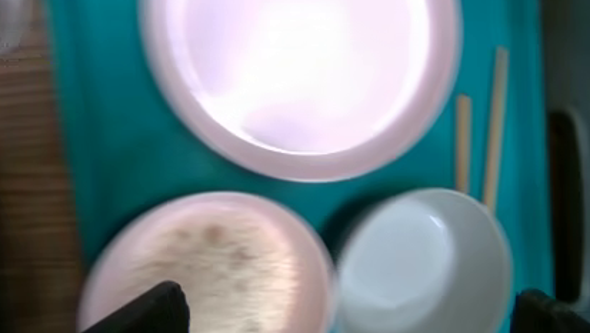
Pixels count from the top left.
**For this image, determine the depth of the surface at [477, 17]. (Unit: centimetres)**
About 30.9 cm

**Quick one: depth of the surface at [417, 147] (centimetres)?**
About 30.8 cm

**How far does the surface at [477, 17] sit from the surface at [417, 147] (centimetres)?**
About 10.3 cm

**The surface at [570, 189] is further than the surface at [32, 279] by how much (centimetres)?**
About 6.6 cm

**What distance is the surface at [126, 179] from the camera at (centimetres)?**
About 26.9 cm

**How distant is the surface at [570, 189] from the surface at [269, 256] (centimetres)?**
About 23.4 cm

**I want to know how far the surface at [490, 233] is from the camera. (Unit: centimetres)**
About 28.3 cm

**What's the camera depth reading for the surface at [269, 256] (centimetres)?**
About 28.2 cm

